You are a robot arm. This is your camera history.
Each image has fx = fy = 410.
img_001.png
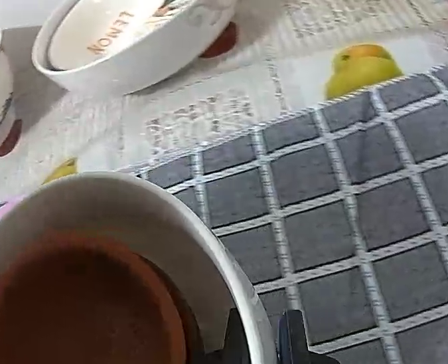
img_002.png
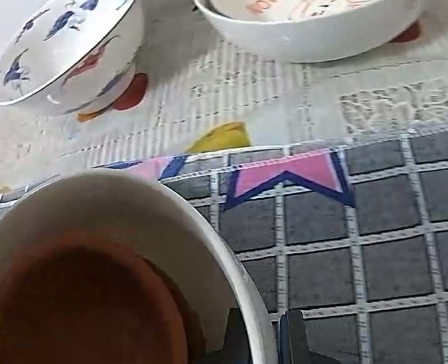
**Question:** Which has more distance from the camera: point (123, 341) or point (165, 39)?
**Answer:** point (165, 39)

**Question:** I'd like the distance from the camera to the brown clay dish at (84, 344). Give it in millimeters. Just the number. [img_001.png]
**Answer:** 120

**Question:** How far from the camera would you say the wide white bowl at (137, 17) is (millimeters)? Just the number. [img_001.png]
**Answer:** 391

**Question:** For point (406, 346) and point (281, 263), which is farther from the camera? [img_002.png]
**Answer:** point (281, 263)

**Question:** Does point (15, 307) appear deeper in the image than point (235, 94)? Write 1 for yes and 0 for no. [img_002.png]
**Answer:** 0

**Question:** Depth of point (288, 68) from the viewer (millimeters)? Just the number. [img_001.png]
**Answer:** 281

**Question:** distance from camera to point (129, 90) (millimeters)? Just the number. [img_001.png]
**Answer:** 314

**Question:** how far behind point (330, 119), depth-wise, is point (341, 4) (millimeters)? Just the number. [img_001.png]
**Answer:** 61

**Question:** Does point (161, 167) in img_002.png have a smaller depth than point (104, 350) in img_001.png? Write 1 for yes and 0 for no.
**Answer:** 0

